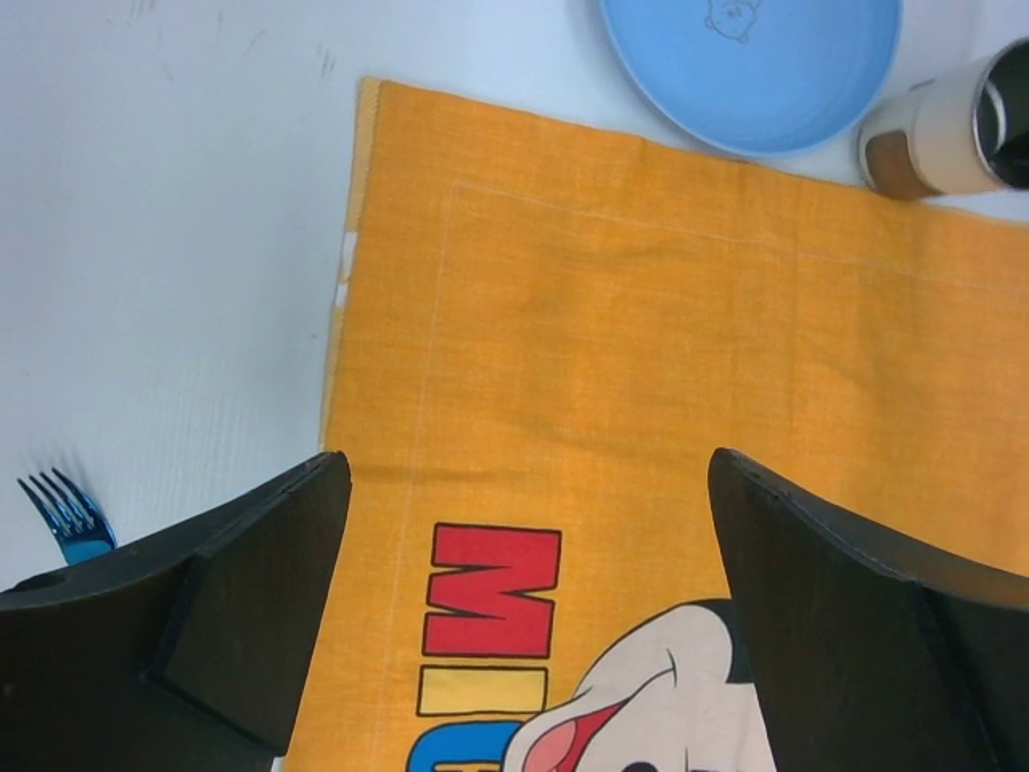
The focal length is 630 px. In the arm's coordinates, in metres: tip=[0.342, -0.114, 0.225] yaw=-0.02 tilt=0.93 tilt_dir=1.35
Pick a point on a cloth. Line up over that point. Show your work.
Cloth: pixel (587, 309)
Where the gripper would land: (439, 434)
Error right in the picture ≈ 0.086 m
Error up in the picture ≈ 0.071 m
Picture right, in the arm's axes = (cos(yaw), sin(yaw)) = (cos(-0.02), sin(-0.02)) = (1.000, -0.020)
Picture up, in the arm's axes = (-sin(yaw), cos(yaw)) = (0.020, 1.000)
Move = error right × picture right + error up × picture up = 0.086 × (1.000, -0.020) + 0.071 × (0.020, 1.000) = (0.087, 0.069) m
New position = tip + move = (0.342, -0.114) + (0.087, 0.069) = (0.429, -0.045) m
Distance to move = √(0.087² + 0.069²) = 0.111 m
Lined up already (within 0.02 m)? 0.111 ≥ 0.02, so no
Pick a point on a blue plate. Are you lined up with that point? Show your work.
Blue plate: pixel (766, 79)
Where the gripper would land: (439, 434)
Error right in the picture ≈ 0.202 m
Error up in the picture ≈ 0.218 m
Picture right, in the arm's axes = (cos(yaw), sin(yaw)) = (cos(-0.02), sin(-0.02)) = (1.000, -0.020)
Picture up, in the arm's axes = (-sin(yaw), cos(yaw)) = (0.020, 1.000)
Move = error right × picture right + error up × picture up = 0.202 × (1.000, -0.020) + 0.218 × (0.020, 1.000) = (0.206, 0.214) m
New position = tip + move = (0.342, -0.114) + (0.206, 0.214) = (0.548, 0.100) m
Distance to move = √(0.206² + 0.214²) = 0.297 m
Lined up (within 0.02 m)? 0.297 ≥ 0.02, so no
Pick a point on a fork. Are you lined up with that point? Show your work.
Fork: pixel (84, 534)
Where the gripper would land: (439, 434)
Error right in the picture ≈ -0.179 m
Error up in the picture ≈ -0.048 m
Picture right, in the arm's axes = (cos(yaw), sin(yaw)) = (cos(-0.02), sin(-0.02)) = (1.000, -0.020)
Picture up, in the arm's axes = (-sin(yaw), cos(yaw)) = (0.020, 1.000)
Move = error right × picture right + error up × picture up = -0.179 × (1.000, -0.020) + (-0.048) × (0.020, 1.000) = (-0.180, -0.044) m
New position = tip + move = (0.342, -0.114) + (-0.180, -0.044) = (0.162, -0.158) m
Distance to move = √((-0.180)² + (-0.044)²) = 0.185 m
Lined up (within 0.02 m)? 0.185 ≥ 0.02, so no
